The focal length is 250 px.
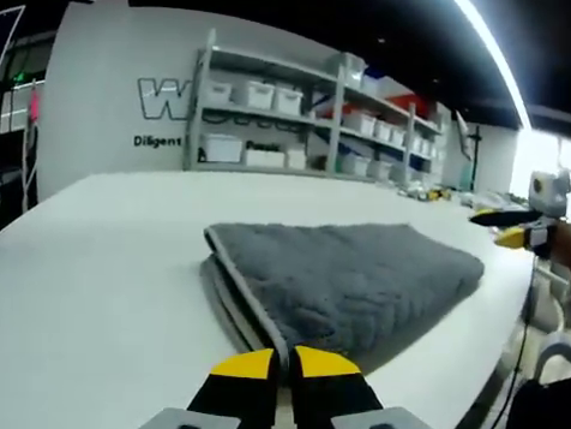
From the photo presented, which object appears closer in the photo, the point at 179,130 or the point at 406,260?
the point at 406,260

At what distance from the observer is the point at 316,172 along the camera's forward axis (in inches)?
113.50

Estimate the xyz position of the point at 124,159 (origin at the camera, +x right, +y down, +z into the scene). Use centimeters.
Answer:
(-171.6, -62.8, 228.7)

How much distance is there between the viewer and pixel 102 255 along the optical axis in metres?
0.228

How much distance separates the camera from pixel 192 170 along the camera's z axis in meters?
2.206

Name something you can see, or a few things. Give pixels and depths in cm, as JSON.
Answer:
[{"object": "white table", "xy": [74, 310], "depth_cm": 13.3}, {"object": "folded grey towel", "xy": [344, 274], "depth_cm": 20.5}]

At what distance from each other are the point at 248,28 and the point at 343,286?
11.222ft

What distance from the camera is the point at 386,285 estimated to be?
0.193 metres

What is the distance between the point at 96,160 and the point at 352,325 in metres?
2.875

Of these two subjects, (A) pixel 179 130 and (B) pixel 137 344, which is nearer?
(B) pixel 137 344

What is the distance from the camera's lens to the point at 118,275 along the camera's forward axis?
19.6cm

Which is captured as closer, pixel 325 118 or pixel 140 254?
pixel 140 254

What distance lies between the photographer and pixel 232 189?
0.739 meters

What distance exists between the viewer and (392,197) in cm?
109.1

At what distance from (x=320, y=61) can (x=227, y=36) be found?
4.551 ft

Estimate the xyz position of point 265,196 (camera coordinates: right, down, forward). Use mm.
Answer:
(-52, -48, 667)

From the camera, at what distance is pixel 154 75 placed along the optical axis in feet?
7.237

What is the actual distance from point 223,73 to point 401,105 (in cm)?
332.1
